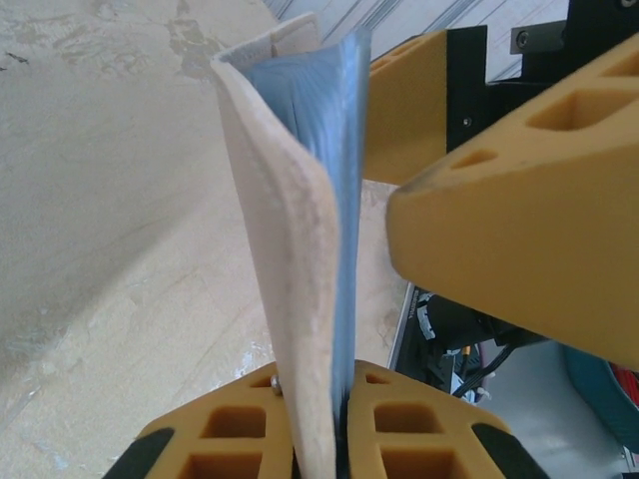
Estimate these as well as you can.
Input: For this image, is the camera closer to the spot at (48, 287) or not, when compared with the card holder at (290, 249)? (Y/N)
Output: N.
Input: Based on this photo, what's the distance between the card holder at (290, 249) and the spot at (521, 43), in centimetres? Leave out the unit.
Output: 13.4
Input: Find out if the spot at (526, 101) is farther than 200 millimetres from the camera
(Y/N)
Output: N.
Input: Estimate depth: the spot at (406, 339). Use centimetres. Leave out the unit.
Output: 39.7
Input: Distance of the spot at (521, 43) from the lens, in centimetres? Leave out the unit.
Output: 13.7
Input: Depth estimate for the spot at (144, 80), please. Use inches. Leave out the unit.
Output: 12.8
